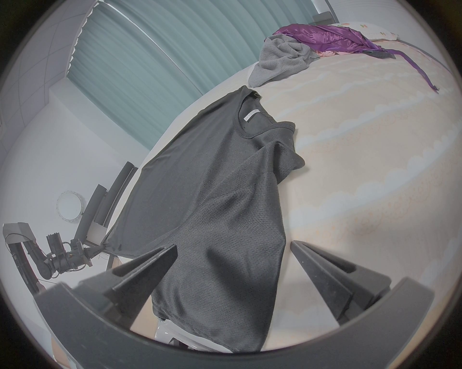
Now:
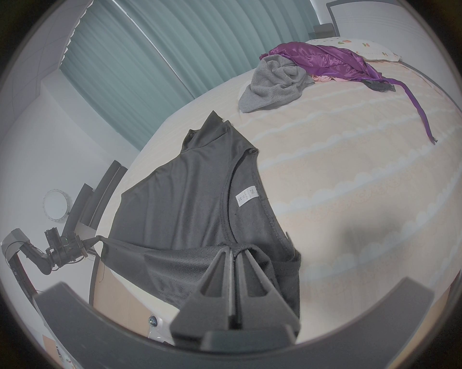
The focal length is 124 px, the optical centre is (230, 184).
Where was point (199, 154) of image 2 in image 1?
[212, 124]
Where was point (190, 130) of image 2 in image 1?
[201, 110]
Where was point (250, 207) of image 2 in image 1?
hidden
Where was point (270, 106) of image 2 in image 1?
[279, 77]
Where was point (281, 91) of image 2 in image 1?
[289, 61]
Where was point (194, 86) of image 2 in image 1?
[202, 83]
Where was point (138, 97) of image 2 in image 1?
[147, 98]
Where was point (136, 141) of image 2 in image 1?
[147, 141]
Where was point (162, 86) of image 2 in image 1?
[170, 85]
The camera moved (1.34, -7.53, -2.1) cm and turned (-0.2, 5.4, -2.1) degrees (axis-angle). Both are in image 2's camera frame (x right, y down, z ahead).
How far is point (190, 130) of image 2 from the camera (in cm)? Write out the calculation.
Match in image 1: (201, 110)
Lens distortion: too large to triangulate
Depth ~ 37.2 cm
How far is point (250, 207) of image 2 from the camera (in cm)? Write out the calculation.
Match in image 1: hidden, so can't triangulate
Depth ~ 16.0 cm
